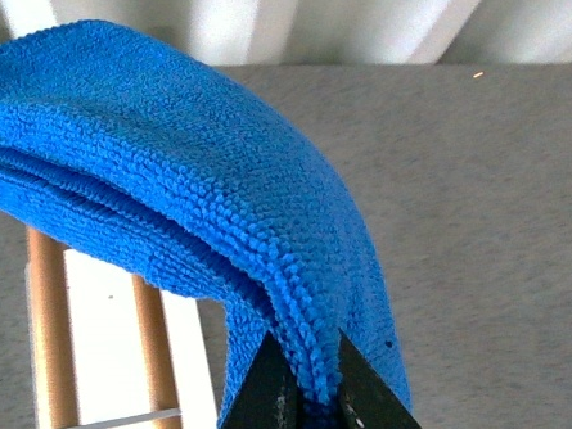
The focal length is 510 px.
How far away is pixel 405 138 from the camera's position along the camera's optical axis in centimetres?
45.5

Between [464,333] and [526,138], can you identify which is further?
[526,138]

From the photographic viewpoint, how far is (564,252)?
0.439m

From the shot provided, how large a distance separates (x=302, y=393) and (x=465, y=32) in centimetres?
52.9

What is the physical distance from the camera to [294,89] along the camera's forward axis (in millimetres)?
453

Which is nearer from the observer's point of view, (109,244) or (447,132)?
(109,244)

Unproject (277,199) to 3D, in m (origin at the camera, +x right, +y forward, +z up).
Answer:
(-0.002, 0.098, 0.003)

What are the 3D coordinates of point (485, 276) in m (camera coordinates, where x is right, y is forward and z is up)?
(0.156, 0.413, -0.049)

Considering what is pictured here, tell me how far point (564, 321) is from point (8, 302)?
41.2 centimetres

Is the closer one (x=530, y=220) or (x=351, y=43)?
(x=530, y=220)

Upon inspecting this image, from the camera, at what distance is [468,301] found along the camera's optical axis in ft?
1.312

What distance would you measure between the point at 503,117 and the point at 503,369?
0.234m

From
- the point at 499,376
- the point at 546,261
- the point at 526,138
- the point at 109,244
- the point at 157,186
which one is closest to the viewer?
the point at 157,186

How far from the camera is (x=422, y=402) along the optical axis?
35.8 cm

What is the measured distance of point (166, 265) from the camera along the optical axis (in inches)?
4.51

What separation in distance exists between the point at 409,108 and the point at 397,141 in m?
0.040

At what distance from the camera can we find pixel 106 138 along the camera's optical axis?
0.365 ft

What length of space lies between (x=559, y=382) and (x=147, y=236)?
37.8 cm

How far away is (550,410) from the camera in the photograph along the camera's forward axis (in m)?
0.377

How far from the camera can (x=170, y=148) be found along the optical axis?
10.7 cm

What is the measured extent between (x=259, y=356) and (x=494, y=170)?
16.82 inches

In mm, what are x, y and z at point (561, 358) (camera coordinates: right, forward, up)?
(208, 396, -110)

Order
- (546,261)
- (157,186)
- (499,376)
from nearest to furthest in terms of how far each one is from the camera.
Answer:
1. (157,186)
2. (499,376)
3. (546,261)
